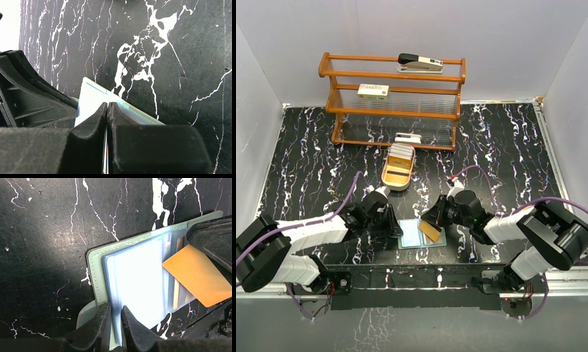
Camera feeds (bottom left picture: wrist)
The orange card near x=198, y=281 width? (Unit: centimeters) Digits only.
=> 3.6
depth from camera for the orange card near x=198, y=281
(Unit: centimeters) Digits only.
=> 17.8
